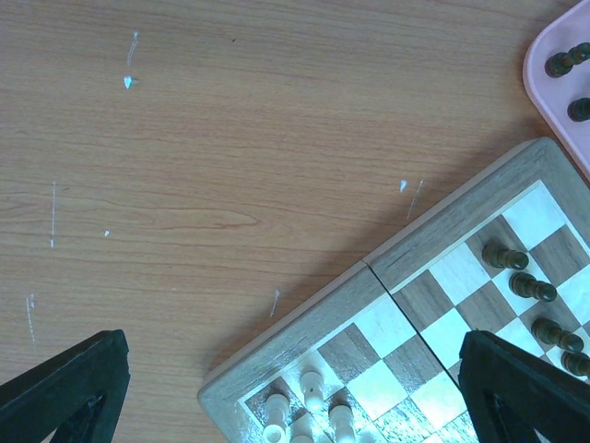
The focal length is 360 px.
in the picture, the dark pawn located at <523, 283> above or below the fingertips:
Above
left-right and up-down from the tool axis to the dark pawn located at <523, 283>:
Right 141mm, then down 55mm
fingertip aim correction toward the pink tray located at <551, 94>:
Right 179mm, then up 48mm
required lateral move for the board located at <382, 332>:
Right
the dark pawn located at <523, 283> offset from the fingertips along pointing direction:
113mm
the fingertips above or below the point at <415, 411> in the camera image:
Above
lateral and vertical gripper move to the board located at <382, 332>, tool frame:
Right 57mm, then down 90mm
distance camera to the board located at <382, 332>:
232mm
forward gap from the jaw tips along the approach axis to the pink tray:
192mm
